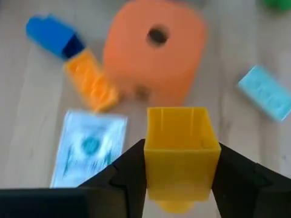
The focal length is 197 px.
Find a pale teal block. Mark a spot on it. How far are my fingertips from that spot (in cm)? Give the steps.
Where the fingertips would meet: at (174, 145), depth ≈ 11.0 cm
Pale teal block: at (267, 90), depth ≈ 22.3 cm
Forward = object depth - fingertip depth = 22.3 - 11.0 = 11.3 cm
Right of the fingertips ≈ 11.7 cm
Down from the fingertips ≈ -4.2 cm
Straight-line distance = sqrt(forward^2 + right^2 + down^2) = sqrt(11.3^2 + 11.7^2 + (-4.2)^2) = 16.8 cm
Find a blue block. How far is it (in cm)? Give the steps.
Location: (52, 36)
Edge pixels: (47, 49), (63, 23)
Size in the image = sqrt((63 - 47)^2 + (49 - 23)^2) = 31 px
Real size ≈ 3.4 cm
Distance from the camera = focal length * real size / size in the image = 197 * 3.4 / 31 = 21.6 cm
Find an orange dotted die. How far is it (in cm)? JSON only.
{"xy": [155, 51], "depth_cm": 15.7}
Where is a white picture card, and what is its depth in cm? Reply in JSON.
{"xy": [92, 148], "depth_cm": 20.0}
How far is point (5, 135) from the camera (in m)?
0.22
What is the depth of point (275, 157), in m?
0.22
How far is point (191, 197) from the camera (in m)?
0.09
